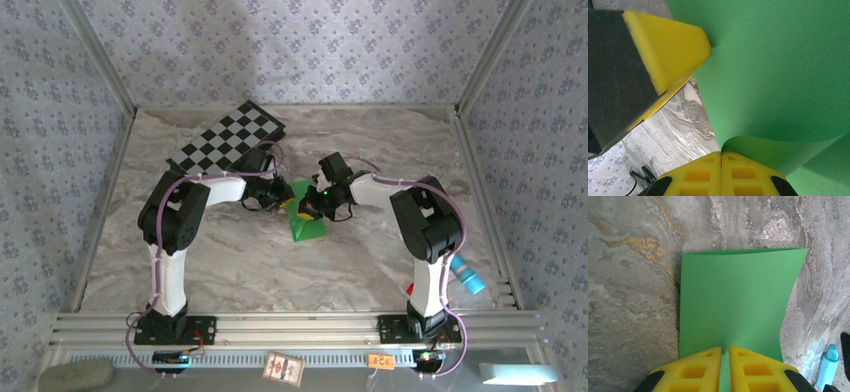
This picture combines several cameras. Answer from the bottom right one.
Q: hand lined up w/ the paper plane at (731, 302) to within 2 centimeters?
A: no
